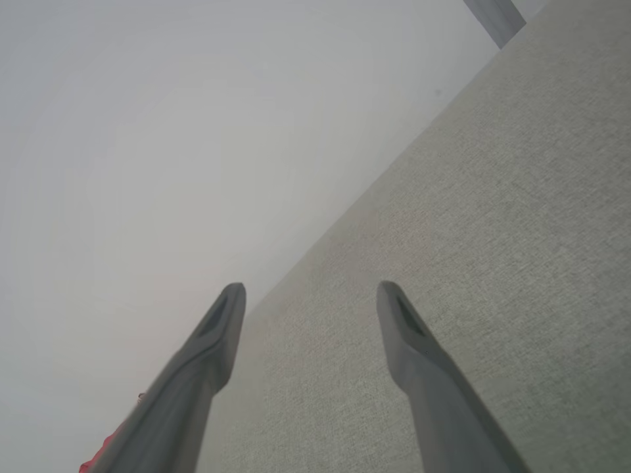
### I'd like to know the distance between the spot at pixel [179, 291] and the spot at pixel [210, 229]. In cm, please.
My estimate is 16.4 centimeters.

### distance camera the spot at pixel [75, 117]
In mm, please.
Maybe 486 millimeters.

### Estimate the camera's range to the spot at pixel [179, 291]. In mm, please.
Around 664 millimeters.

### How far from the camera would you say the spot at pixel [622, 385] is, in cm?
13.1 centimeters or so.

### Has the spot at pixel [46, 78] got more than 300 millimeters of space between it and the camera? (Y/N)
Y

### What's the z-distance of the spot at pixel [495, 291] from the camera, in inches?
Approximately 7.6 inches.

